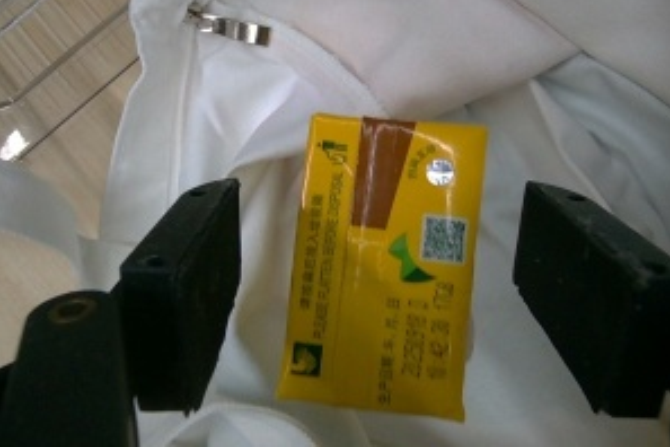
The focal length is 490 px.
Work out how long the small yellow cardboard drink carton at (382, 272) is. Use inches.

I make the small yellow cardboard drink carton at (382, 272) about 2.4 inches.

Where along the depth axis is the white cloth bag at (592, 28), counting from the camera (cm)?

Somewhere near 17.0 centimeters.

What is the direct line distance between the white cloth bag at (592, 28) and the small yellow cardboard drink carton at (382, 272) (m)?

Around 0.126 meters, point to point.

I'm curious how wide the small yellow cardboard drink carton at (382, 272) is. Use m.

About 0.038 meters, judging by the image.

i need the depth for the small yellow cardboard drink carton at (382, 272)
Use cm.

Around 10.4 centimeters.

